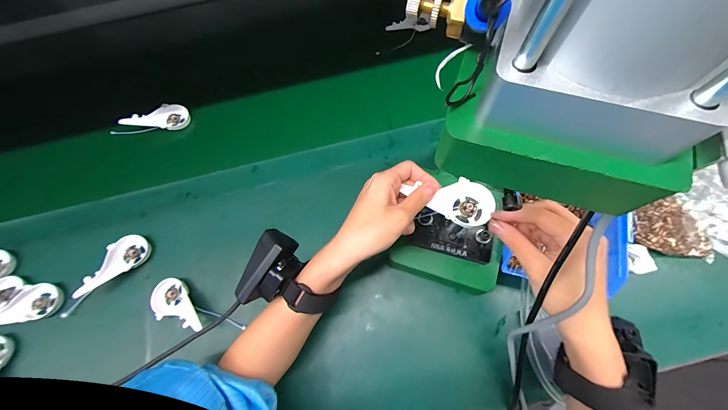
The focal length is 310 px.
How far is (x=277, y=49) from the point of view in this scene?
1236mm

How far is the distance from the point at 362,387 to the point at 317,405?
0.056 m

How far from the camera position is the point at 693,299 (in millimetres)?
370

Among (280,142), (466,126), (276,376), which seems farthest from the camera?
(280,142)

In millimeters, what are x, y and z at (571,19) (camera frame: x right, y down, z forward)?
(61, -55, 91)

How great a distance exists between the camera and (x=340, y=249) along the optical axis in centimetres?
27.2

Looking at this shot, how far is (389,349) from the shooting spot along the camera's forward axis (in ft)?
1.245

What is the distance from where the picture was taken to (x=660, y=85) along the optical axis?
9.6 cm

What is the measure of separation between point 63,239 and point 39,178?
0.498 m

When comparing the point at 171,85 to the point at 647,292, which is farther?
the point at 171,85

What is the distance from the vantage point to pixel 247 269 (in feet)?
0.967

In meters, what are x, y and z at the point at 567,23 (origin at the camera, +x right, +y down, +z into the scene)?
(0.061, -0.055, 0.092)

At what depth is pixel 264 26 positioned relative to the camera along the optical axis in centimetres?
111.0

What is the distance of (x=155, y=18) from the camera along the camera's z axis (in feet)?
2.557

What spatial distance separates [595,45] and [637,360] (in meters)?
0.282

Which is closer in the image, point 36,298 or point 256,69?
point 36,298

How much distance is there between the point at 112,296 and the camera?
42.8 cm

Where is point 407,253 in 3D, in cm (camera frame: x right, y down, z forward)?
(5.3, 5.9, 37.1)

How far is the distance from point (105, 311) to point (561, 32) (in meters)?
0.566

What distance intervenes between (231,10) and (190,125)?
67.7 centimetres

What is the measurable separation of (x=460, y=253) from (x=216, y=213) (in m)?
0.347

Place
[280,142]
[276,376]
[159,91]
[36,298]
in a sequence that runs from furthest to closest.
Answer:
[159,91]
[280,142]
[36,298]
[276,376]

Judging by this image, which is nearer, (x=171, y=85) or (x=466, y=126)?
(x=466, y=126)
